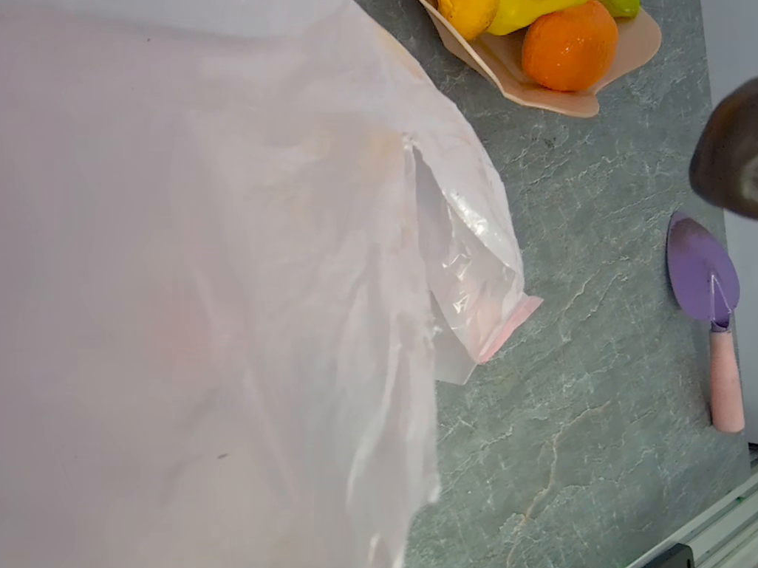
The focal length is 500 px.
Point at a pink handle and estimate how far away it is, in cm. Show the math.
Position in the image: (725, 385)
Opposite edges: (719, 332), (730, 432)
Size in pixels = sqrt((730 - 719)^2 + (432 - 332)^2) = 101 px
Actual size: about 9.9 cm
Distance from the camera = focal length * actual size / size in pixels = 500 * 9.9 / 101 = 49.0 cm
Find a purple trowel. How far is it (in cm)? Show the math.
Position in the image: (700, 265)
Opposite edges: (684, 213), (744, 413)
Size in pixels = sqrt((744 - 684)^2 + (413 - 213)^2) = 209 px
Actual size: about 20.3 cm
Distance from the camera = focal length * actual size / size in pixels = 500 * 20.3 / 209 = 48.6 cm
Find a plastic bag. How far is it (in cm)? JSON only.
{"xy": [21, 219], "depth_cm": 23.0}
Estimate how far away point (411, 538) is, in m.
0.34
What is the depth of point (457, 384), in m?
0.36
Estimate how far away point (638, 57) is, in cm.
35.2
